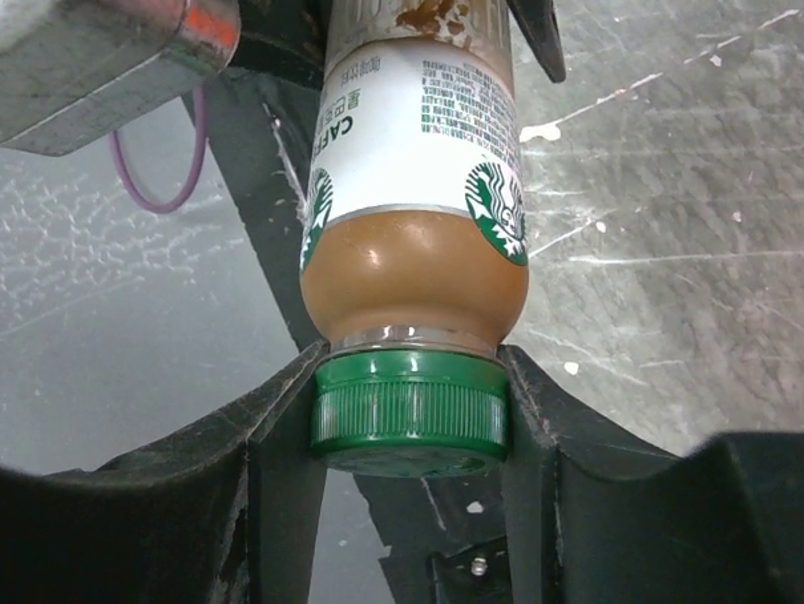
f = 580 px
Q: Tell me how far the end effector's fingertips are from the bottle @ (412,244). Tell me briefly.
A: 4.0 centimeters in a straight line.
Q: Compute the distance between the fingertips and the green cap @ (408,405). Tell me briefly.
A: About 4.1 centimeters.
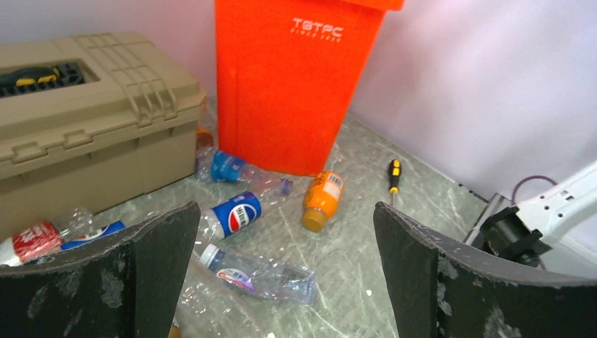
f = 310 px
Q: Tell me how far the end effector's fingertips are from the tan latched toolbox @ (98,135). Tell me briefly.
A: 35.3 centimeters in a straight line.
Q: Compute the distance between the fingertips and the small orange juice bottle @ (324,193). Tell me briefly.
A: About 41.8 centimeters.
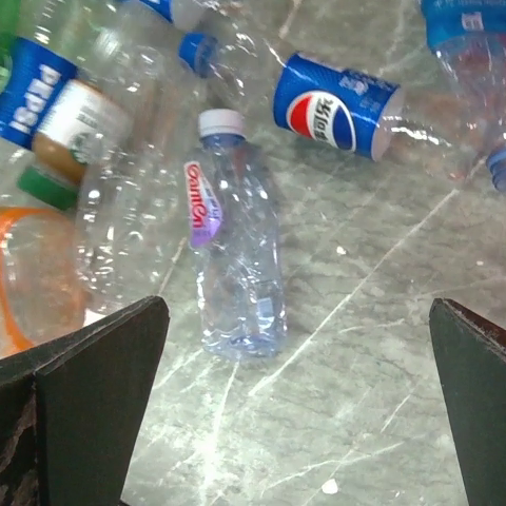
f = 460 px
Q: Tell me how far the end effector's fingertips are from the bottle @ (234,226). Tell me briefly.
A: 21.2 centimeters in a straight line.
